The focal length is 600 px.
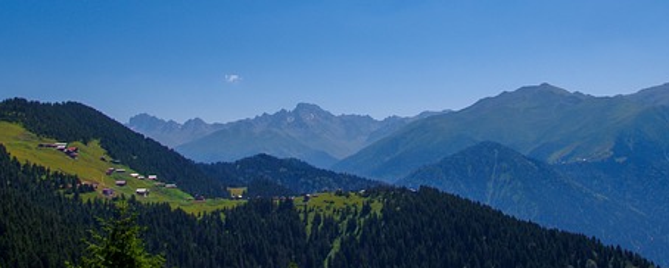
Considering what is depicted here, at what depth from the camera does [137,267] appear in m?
24.8

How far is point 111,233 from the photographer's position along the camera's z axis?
82.6 feet

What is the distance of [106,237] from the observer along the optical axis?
25.9 metres

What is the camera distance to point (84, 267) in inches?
1024
